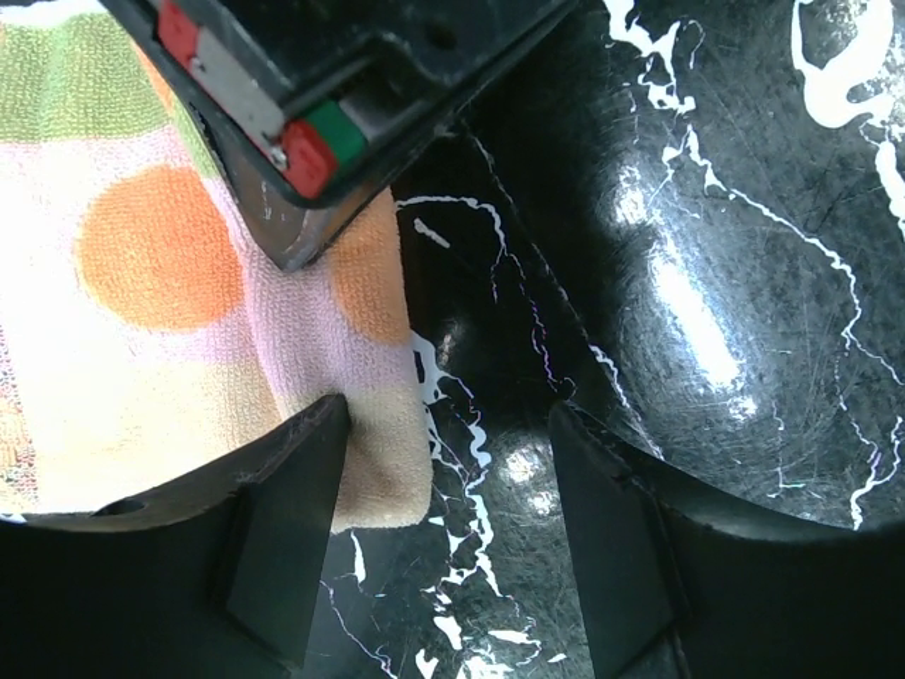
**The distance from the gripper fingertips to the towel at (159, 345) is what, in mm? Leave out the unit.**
79

